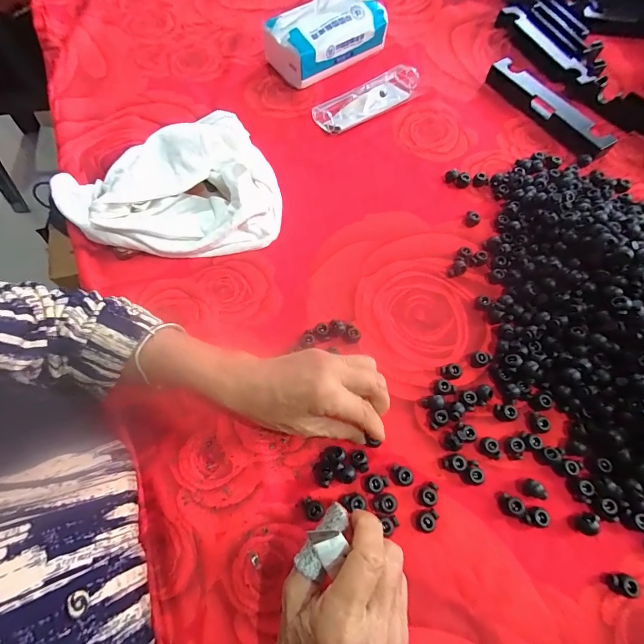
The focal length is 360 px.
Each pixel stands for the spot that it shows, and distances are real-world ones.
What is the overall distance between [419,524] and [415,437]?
6.9cm

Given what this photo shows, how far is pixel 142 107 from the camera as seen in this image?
0.49 meters

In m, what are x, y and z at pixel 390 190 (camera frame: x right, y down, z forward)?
(0.083, -0.160, 0.435)

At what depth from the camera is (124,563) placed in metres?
0.23

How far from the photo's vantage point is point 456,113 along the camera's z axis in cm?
48.9

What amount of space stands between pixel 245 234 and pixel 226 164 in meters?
0.09

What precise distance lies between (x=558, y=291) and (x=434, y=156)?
8.97 inches

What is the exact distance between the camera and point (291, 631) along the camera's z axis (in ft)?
0.71

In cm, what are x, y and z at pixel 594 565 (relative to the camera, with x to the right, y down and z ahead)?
(21.3, 19.1, 28.0)

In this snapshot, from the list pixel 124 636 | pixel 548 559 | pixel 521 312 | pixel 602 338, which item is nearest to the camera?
pixel 124 636

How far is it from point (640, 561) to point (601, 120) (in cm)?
51.1

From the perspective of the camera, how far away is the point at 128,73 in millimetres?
523

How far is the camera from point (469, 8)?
0.59 metres

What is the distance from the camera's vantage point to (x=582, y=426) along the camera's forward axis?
315 mm

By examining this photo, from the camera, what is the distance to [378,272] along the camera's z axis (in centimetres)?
39.2

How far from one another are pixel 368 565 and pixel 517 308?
278mm

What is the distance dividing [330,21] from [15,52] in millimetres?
635

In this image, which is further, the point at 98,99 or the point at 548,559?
the point at 98,99

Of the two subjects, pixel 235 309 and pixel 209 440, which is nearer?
pixel 209 440

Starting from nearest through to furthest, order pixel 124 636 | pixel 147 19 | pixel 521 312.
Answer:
pixel 124 636 → pixel 521 312 → pixel 147 19

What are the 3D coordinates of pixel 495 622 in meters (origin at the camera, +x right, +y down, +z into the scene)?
(0.129, 0.225, 0.267)

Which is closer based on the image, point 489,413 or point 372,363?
point 372,363

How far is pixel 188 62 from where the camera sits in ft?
1.71
